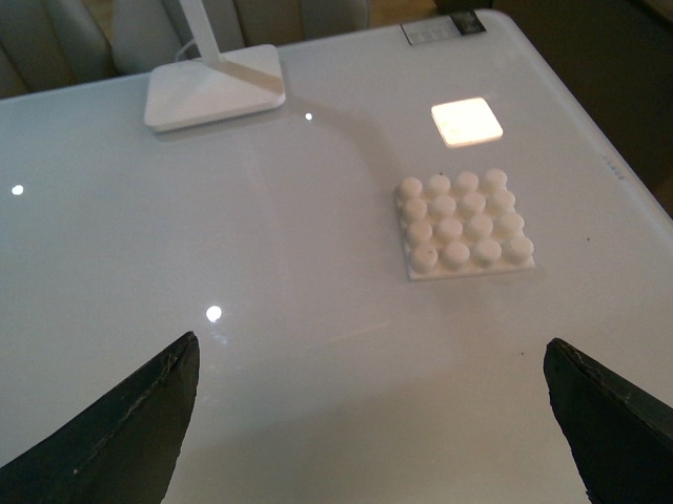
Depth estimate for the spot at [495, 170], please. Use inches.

18.9 inches

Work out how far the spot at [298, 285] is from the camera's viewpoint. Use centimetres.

46.2 centimetres

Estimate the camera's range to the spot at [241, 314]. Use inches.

17.7 inches

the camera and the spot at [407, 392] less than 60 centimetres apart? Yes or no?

yes

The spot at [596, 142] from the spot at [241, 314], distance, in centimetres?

49.8 centimetres

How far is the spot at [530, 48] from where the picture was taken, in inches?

27.0 inches

